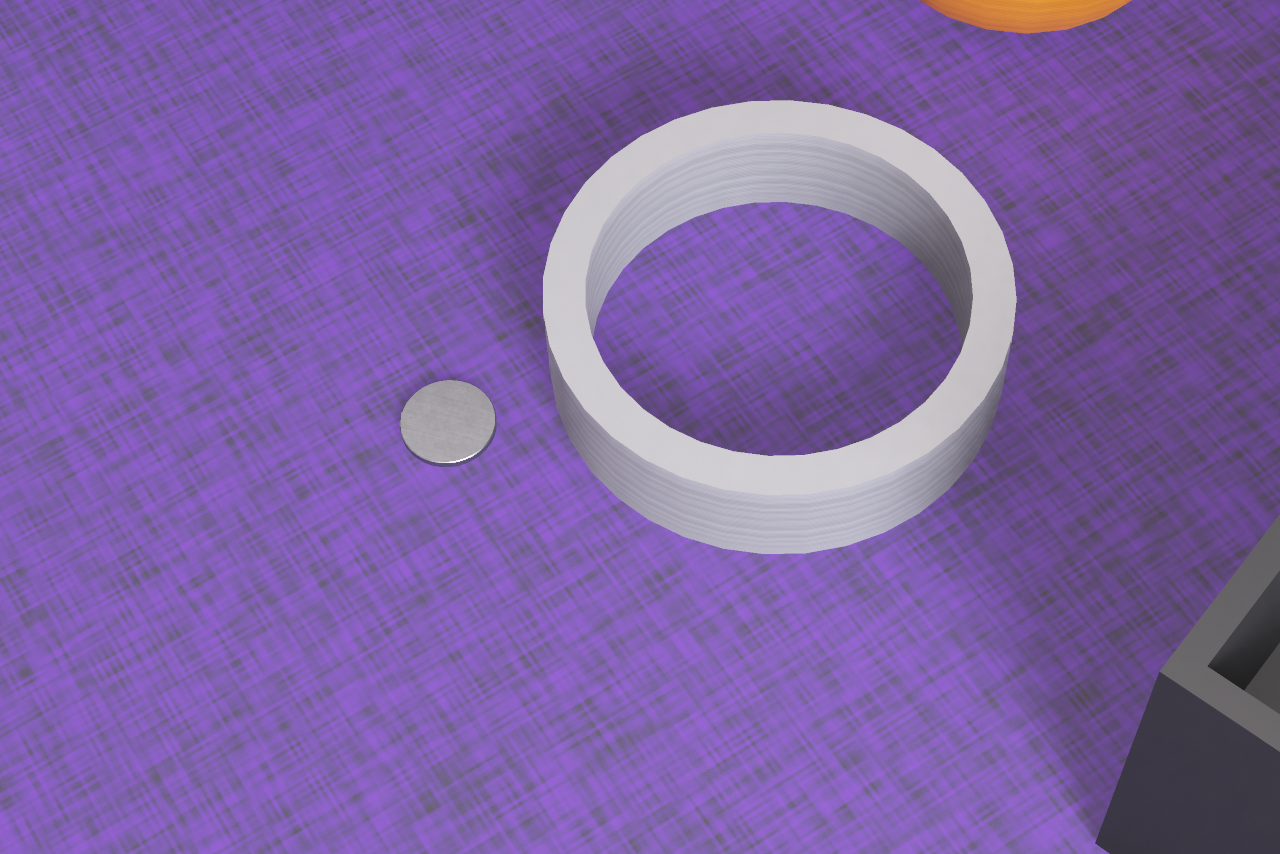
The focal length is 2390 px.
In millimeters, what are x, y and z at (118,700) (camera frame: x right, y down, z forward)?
(-99, 52, 456)

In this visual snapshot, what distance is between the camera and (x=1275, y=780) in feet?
1.22

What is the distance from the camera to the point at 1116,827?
0.42 meters

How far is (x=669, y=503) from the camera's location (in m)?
0.46

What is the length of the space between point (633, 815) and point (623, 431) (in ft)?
0.24

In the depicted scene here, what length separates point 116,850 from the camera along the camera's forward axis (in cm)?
44.0

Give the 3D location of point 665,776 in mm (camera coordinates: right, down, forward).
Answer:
(5, 65, 444)

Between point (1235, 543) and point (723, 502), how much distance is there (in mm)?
101

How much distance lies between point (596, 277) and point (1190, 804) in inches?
6.41

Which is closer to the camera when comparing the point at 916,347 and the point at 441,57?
the point at 916,347

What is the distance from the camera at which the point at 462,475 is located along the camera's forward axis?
0.48m

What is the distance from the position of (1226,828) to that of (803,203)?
6.80 inches

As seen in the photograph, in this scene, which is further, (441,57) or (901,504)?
(441,57)

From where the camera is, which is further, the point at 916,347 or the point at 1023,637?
the point at 916,347

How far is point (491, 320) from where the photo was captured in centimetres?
49.6

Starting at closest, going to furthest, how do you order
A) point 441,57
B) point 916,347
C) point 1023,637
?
1. point 1023,637
2. point 916,347
3. point 441,57

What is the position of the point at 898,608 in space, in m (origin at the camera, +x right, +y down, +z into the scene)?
(0.050, 0.035, 0.460)

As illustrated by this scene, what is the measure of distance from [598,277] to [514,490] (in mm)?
48

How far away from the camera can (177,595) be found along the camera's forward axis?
0.47 m

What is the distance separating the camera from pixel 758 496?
1.467ft

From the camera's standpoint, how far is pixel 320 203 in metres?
0.51

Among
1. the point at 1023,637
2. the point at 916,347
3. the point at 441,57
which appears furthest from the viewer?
the point at 441,57

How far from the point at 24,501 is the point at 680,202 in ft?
0.48
